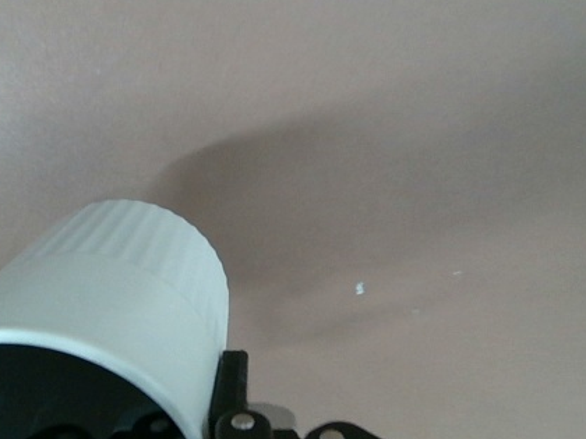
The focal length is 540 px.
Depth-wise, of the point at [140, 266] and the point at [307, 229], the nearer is the point at [140, 266].
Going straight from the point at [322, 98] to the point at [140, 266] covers 0.121 m.
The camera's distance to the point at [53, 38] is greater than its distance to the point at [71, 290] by 0.091 m.
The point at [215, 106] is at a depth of 0.235 m.
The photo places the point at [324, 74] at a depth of 0.232 m.
